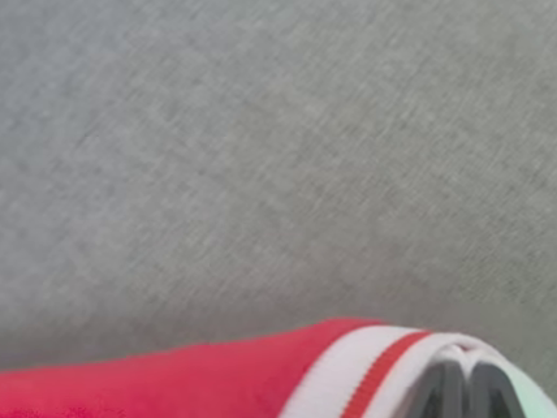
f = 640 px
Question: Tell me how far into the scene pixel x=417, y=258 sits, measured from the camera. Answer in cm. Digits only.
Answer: 17.7

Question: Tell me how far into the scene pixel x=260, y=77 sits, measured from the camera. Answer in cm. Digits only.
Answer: 19.5

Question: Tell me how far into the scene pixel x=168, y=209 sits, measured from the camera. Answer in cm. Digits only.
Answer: 18.5

